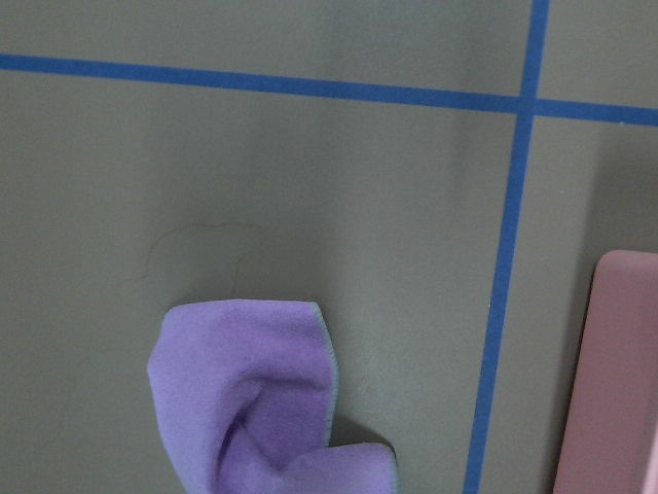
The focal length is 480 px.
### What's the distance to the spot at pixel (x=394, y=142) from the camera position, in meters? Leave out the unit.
0.293

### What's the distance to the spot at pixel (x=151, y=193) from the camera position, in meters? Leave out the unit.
0.309

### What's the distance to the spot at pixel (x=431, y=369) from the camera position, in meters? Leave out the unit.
0.307

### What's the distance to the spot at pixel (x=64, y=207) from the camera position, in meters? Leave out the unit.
0.314

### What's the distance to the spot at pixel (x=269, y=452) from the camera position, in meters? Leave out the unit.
0.305

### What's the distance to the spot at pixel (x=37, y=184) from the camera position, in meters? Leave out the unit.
0.314

